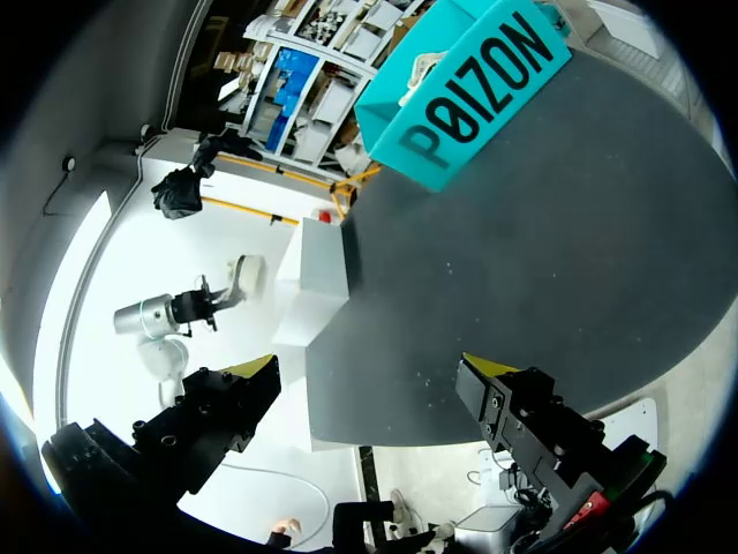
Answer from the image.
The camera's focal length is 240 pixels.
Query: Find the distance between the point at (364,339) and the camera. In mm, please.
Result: 550 mm
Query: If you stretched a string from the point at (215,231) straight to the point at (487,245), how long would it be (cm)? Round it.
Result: 220 cm
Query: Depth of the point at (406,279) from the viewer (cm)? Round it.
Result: 47 cm
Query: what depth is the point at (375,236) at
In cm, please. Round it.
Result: 61 cm
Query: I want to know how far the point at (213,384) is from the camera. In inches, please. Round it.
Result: 3 in
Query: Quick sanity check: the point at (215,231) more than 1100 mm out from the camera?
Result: yep
